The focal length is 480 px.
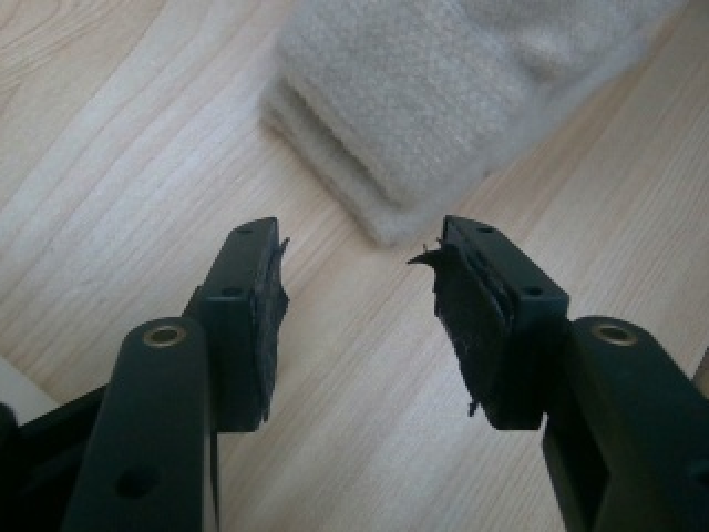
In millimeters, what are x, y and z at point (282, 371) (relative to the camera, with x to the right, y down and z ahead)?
(-23, 34, 153)

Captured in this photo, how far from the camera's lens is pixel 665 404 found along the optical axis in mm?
62

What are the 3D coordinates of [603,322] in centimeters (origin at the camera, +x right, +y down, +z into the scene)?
(3.9, 0.9, 7.8)

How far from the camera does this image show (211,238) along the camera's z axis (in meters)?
0.159

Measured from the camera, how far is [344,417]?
0.503 feet

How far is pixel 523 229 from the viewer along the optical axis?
0.189m

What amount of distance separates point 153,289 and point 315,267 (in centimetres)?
5.4

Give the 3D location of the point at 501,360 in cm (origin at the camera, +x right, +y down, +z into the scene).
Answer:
(2.4, 1.5, 8.0)

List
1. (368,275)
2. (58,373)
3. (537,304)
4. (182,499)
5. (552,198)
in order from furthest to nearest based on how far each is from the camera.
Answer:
(552,198)
(368,275)
(58,373)
(537,304)
(182,499)

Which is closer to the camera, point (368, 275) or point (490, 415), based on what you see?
point (490, 415)

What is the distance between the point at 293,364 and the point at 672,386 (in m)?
0.110

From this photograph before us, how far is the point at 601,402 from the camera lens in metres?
0.063

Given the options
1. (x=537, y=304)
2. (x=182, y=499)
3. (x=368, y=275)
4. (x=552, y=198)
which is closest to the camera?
(x=182, y=499)

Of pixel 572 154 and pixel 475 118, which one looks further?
pixel 572 154

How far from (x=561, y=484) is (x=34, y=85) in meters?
0.193

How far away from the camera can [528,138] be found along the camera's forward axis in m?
0.191

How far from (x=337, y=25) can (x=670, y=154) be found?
6.35 inches

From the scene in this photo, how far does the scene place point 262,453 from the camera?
14.4 cm

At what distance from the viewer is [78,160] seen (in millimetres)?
156

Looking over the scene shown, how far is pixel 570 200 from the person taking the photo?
19.9 cm

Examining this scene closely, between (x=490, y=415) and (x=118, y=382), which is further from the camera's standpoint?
(x=490, y=415)

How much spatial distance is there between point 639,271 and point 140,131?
7.77 inches

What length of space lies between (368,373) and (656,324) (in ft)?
0.384
